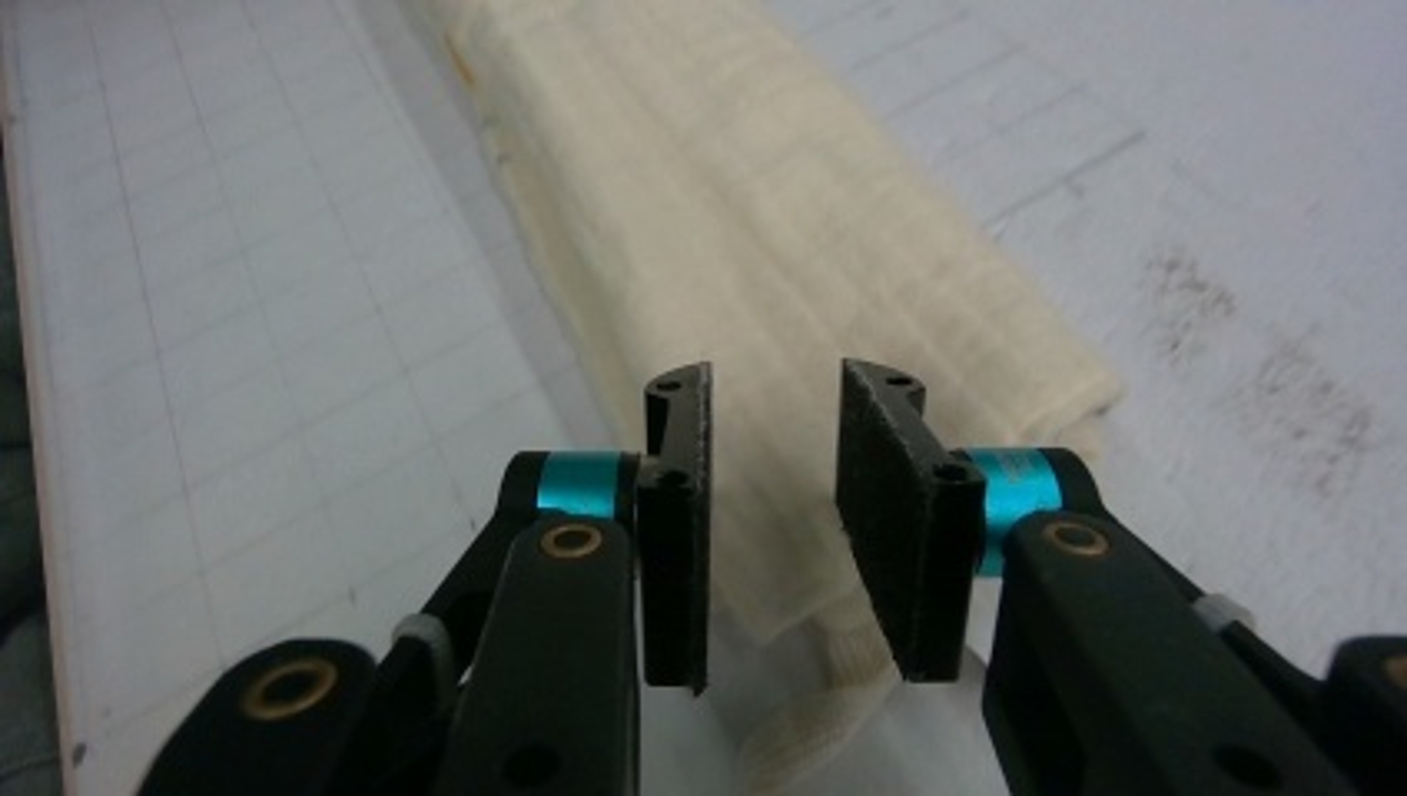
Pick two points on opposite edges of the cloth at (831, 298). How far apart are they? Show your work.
Actual span ≈ 8.6 cm
Endpoints: (599, 396), (981, 235)
Span in pixels = sqrt((981 - 599)^2 + (396 - 235)^2) = 415 px
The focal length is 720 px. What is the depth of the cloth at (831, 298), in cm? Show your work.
Depth = focal length * actual span / span in pixels = 720 * 8.6 / 415 = 14.9 cm
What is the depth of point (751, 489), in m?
0.114
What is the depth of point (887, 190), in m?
0.159
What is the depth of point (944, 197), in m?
0.157
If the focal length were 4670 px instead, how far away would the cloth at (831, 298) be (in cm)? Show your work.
Depth = focal length * actual span / span in pixels = 4670 * 8.6 / 415 = 96.8 cm
